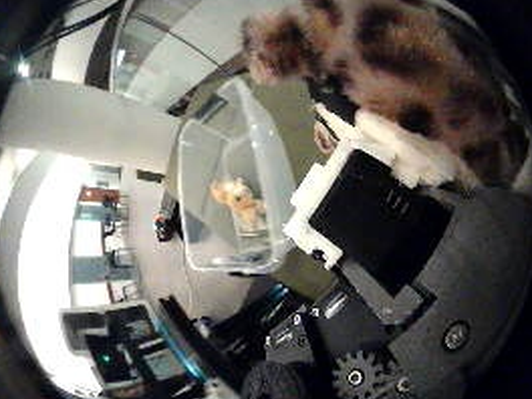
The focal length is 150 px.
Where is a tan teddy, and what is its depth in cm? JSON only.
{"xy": [232, 194], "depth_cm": 43.0}
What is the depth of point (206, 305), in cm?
131.9
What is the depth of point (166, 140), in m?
1.043
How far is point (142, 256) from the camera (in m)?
2.753
